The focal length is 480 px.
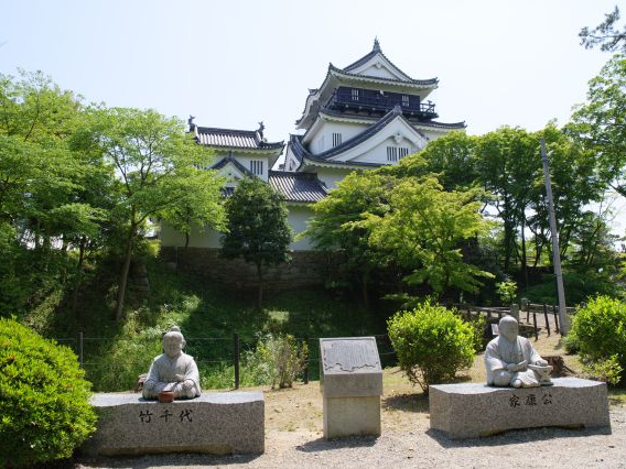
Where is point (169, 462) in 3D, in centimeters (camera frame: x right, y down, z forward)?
(-164, 261, 548)

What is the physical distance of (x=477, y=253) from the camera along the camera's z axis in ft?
83.2

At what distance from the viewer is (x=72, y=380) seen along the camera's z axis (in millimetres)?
5307

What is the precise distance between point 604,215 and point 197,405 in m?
29.5

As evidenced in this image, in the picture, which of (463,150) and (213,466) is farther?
(463,150)

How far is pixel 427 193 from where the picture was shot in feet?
50.6

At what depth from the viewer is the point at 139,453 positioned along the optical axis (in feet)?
18.6

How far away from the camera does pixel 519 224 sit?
27128 mm

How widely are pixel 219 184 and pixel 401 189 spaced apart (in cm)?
710

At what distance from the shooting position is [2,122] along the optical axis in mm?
14546

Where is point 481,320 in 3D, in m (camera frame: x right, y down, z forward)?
(4.03, 2.07, 11.47)

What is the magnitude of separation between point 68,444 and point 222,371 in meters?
10.1

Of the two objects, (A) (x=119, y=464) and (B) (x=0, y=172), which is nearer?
(A) (x=119, y=464)

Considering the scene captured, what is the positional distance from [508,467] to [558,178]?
23.5 metres

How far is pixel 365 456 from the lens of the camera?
18.6 feet

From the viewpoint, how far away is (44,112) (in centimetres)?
1482

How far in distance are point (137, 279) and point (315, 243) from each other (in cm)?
988

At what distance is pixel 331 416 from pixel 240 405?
1.30 meters

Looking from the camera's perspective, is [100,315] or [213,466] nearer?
[213,466]

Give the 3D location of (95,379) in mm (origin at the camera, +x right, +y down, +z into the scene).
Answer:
(-6341, 4221, 13969)

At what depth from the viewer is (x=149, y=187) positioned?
16.1 meters

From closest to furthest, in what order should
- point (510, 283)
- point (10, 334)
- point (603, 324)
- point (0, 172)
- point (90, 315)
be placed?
1. point (10, 334)
2. point (603, 324)
3. point (0, 172)
4. point (90, 315)
5. point (510, 283)

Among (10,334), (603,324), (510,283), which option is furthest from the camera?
(510,283)
